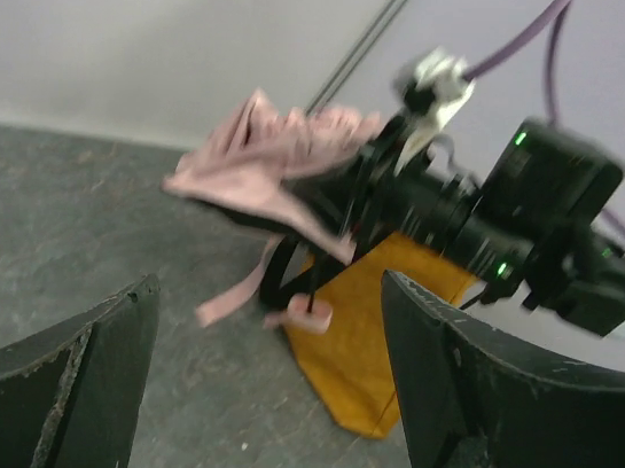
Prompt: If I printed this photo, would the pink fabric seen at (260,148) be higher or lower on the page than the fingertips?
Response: Higher

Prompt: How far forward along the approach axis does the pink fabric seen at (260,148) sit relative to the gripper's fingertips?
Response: Roughly 9.4 in

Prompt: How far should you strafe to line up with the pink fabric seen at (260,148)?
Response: Left: 0.4 in

